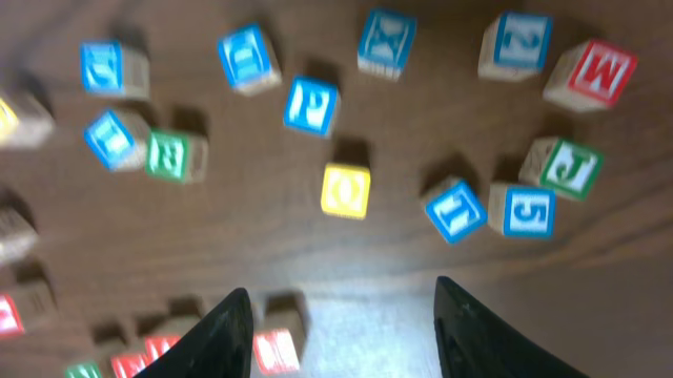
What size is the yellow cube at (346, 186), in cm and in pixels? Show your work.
True size ≈ 3.3 cm
Opposite edges: (342, 216), (349, 166)
Apparent size = √((349 - 342)² + (216 - 166)²) = 50 px
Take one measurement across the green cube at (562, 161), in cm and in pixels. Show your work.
True size ≈ 3.0 cm
Opposite edges: (552, 189), (570, 142)
Apparent size = √((570 - 552)² + (189 - 142)²) = 50 px
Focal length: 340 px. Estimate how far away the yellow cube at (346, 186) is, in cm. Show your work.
Distance = focal length × true size / apparent size = 340 × 3.3 / 50 = 22.4 cm
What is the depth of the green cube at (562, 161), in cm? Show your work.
Distance = focal length × true size / apparent size = 340 × 3.0 / 50 = 20.4 cm
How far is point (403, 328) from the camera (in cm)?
26.3
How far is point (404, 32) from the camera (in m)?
0.209
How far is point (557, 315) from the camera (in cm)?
24.9
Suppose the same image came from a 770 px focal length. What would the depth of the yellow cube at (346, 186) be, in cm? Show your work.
Distance = focal length × true size / apparent size = 770 × 3.3 / 50 = 50.8 cm
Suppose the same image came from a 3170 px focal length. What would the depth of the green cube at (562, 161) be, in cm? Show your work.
Distance = focal length × true size / apparent size = 3170 × 3.0 / 50 = 190.2 cm
